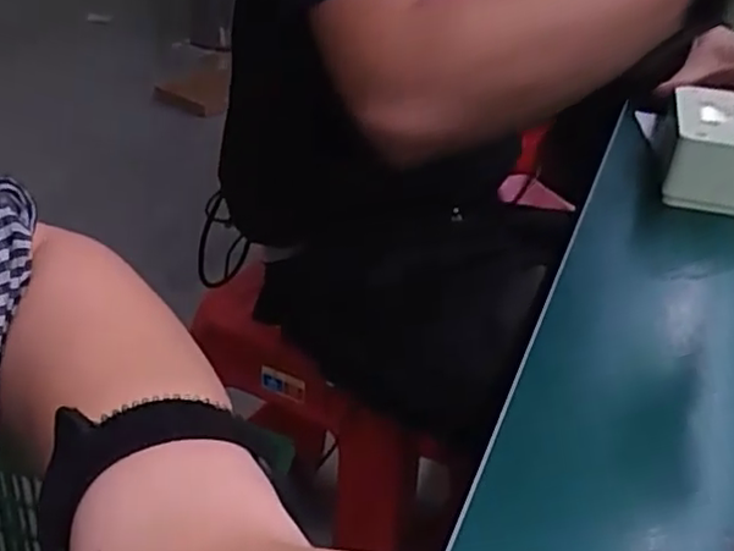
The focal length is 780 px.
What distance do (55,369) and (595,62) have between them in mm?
395

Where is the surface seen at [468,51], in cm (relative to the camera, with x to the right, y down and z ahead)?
(5.9, -13.1, 46.9)

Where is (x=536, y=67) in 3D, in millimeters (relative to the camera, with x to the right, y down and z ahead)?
(104, -128, 498)

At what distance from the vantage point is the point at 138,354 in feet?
0.84

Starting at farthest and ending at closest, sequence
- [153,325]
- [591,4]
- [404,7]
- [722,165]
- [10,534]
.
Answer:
[10,534] → [722,165] → [404,7] → [591,4] → [153,325]

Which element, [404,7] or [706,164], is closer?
[404,7]

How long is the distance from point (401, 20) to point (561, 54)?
0.12m

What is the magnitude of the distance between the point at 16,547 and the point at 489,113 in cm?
92.5

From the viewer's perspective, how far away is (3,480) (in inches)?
39.06

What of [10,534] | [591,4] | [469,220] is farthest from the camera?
[10,534]

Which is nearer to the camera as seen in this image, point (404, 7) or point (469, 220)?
point (404, 7)

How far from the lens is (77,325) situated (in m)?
0.26

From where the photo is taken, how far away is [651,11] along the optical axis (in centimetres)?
49.4

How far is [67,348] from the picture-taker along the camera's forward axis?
0.25 meters

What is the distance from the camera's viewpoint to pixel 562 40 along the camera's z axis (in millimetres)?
489

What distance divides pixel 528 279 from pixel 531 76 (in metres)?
0.26

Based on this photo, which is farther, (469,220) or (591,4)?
(469,220)

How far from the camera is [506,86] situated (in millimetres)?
503

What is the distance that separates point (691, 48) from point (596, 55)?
0.34m

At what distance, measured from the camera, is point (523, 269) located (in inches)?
29.05

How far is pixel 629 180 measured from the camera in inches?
26.72

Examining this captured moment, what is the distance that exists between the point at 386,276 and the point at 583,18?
1.137 feet

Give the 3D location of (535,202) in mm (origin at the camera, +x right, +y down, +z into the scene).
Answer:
(173, -75, 828)
